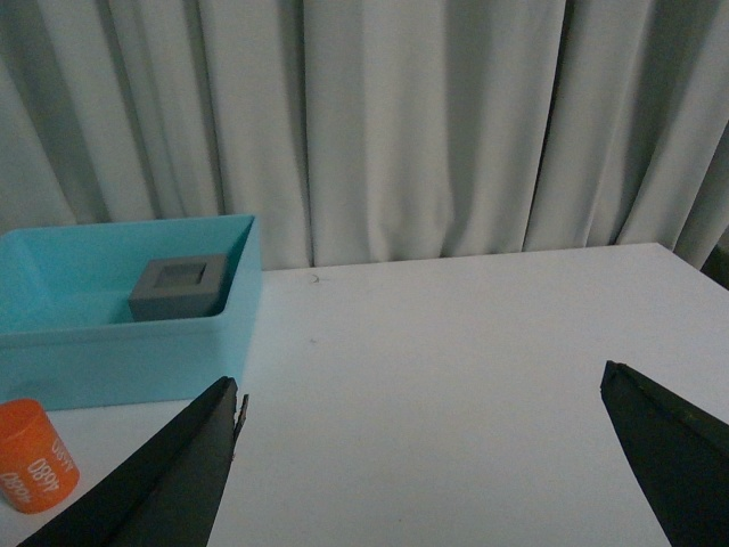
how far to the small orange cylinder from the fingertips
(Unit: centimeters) 37.6
